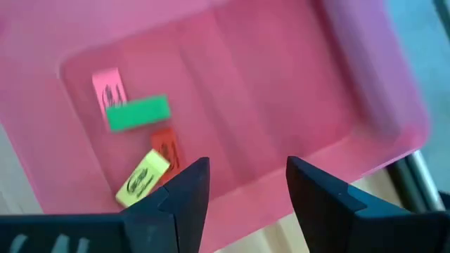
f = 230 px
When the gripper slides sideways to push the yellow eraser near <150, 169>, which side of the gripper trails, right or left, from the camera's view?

right

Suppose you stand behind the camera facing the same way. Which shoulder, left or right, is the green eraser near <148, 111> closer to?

left

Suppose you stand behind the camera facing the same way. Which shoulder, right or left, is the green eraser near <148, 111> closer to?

left

